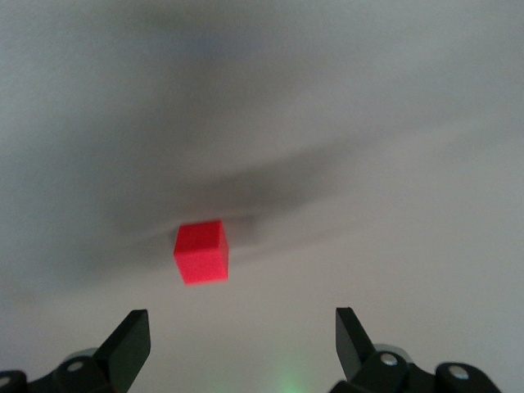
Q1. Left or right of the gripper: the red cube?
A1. left

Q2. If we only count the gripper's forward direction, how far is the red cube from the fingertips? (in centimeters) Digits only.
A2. 7.8

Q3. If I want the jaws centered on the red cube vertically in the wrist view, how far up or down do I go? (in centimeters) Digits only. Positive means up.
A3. 0.9

